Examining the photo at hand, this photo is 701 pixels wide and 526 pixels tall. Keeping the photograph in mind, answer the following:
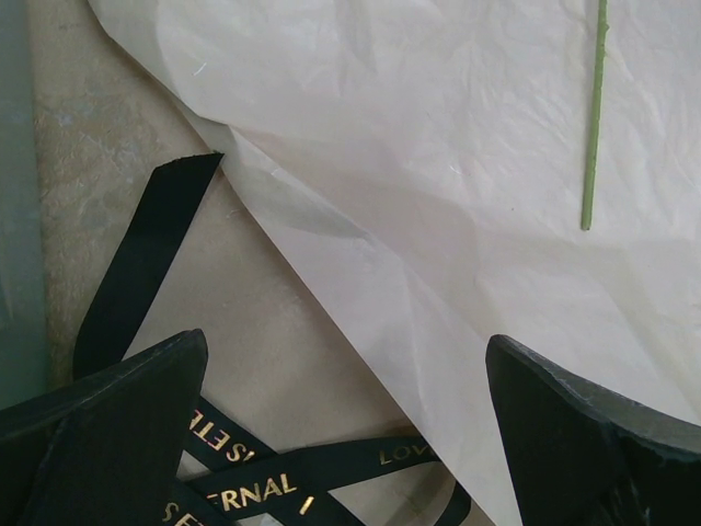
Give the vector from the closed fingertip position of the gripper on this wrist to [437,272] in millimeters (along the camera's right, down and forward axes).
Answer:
(48, -20, 102)

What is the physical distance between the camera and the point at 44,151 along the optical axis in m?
0.232

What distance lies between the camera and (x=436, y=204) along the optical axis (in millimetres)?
273

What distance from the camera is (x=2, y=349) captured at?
16.4 centimetres

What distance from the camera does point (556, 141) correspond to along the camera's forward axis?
11.68 inches

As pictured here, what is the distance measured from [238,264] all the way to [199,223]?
2.9cm

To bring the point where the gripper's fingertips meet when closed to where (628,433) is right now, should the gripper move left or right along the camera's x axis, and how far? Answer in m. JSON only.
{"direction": "right", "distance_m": 0.045}

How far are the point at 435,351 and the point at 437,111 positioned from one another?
0.144 m

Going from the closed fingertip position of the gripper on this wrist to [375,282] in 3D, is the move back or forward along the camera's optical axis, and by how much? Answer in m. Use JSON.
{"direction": "forward", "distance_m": 0.075}

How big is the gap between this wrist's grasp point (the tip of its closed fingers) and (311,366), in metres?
0.110

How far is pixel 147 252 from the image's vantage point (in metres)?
0.236

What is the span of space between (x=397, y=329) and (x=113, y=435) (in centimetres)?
14.3

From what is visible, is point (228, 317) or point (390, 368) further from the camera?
point (228, 317)

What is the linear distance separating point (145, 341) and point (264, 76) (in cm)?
14.9

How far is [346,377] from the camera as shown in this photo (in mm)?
256

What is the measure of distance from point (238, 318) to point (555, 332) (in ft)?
0.574

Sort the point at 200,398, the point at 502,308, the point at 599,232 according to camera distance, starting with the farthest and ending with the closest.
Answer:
the point at 599,232
the point at 502,308
the point at 200,398

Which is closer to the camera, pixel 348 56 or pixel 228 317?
pixel 228 317

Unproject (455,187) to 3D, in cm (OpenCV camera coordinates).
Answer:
(6.2, -4.4, 27.7)

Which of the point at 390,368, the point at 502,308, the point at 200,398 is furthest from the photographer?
the point at 502,308

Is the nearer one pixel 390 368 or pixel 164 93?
pixel 390 368

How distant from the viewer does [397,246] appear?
26.1 centimetres

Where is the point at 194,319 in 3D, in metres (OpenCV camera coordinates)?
(-0.079, 0.029, 0.241)

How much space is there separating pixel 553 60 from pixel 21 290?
0.318 m

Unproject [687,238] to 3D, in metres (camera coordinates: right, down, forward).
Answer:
(0.230, -0.017, 0.311)

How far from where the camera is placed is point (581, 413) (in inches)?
3.26

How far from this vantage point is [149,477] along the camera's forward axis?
11.1 centimetres
